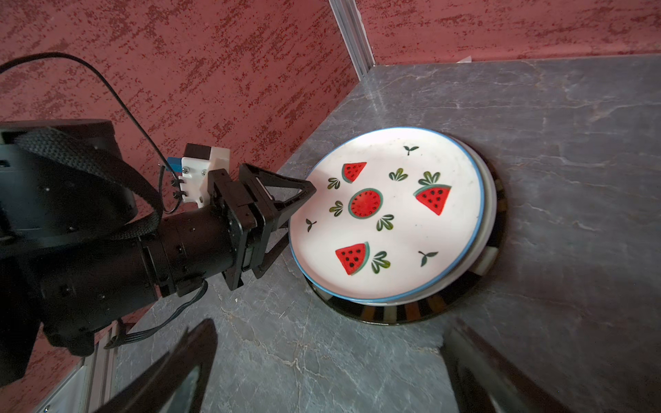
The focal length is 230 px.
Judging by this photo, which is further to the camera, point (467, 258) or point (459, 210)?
point (459, 210)

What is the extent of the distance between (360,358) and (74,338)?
0.20 m

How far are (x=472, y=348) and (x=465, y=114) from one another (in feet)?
1.02

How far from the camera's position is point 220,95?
0.41 m

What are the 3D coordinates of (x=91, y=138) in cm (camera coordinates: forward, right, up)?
(12.7, -12.9, 3.2)

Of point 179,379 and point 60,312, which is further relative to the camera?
point 60,312

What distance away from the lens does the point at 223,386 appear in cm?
26.0

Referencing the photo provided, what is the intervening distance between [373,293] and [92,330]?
196 mm

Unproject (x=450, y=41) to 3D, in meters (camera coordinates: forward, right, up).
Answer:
(0.396, 0.213, 0.258)

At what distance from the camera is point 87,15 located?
0.970 feet

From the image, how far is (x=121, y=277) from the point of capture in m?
0.15

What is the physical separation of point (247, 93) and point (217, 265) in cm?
35.2

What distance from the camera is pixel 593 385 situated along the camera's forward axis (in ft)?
0.47

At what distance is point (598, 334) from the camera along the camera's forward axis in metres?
0.15

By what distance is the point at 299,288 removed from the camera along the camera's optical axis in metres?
0.28

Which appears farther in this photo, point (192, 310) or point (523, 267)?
point (192, 310)

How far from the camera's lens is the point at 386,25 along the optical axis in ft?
1.51
